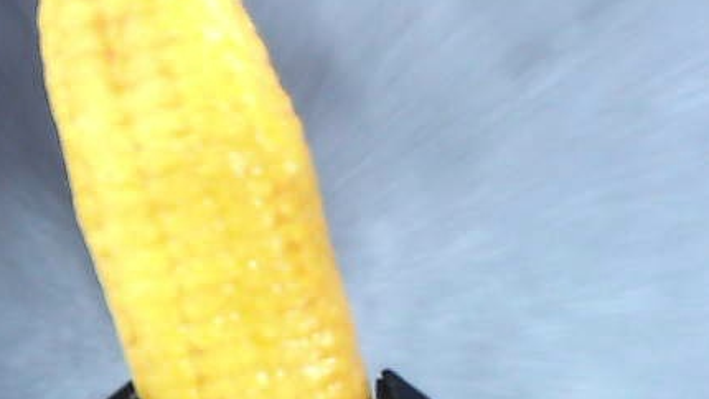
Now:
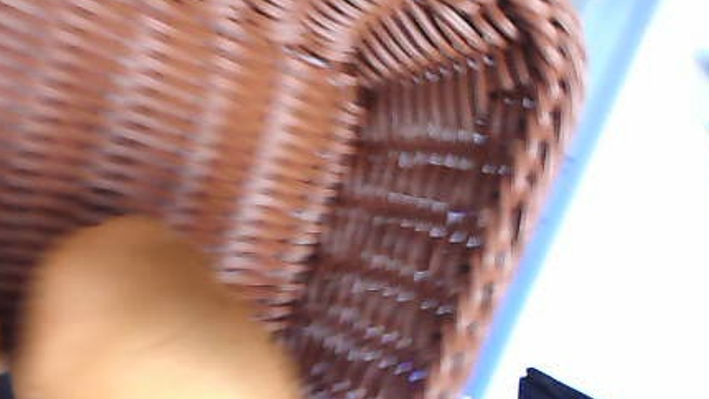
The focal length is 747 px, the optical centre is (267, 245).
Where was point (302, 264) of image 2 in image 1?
out of view
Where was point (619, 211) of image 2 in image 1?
out of view
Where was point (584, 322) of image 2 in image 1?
out of view
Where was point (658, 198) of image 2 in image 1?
out of view
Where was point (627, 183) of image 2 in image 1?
out of view
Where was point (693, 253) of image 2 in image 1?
out of view
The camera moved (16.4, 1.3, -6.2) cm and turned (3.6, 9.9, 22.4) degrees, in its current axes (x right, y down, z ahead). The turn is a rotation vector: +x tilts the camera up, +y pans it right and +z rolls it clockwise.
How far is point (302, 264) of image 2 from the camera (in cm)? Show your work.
Same point in image 1: out of view, so can't triangulate
Depth by eye ~ 27.4 cm
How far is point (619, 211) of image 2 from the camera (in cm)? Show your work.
Same point in image 1: out of view, so can't triangulate
Depth by eye ~ 34.7 cm
